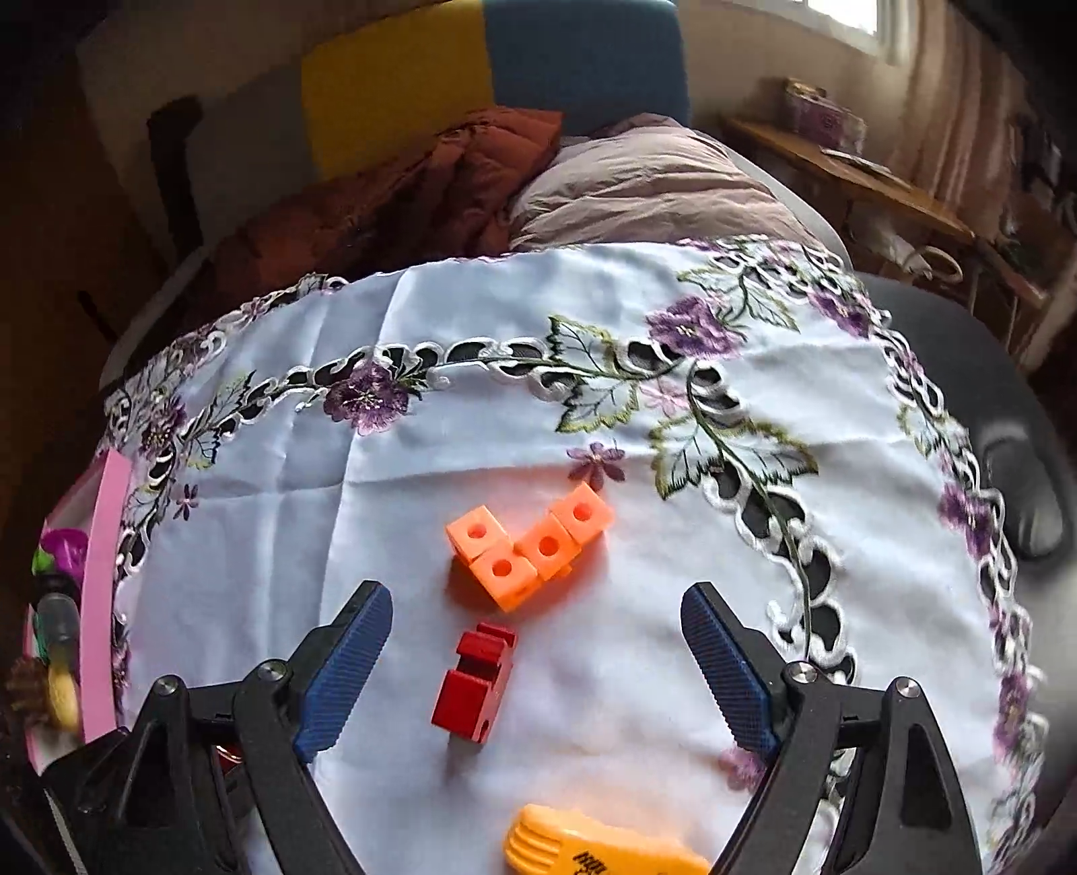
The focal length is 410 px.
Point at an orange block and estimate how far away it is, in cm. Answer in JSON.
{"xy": [581, 511], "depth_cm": 16.8}
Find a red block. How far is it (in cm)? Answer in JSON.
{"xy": [469, 700], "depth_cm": 12.0}
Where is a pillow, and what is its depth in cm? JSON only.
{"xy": [659, 180], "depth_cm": 36.5}
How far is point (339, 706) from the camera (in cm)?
7.3
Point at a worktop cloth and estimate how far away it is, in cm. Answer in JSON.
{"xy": [304, 441], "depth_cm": 22.2}
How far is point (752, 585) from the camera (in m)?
0.158
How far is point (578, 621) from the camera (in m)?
0.160
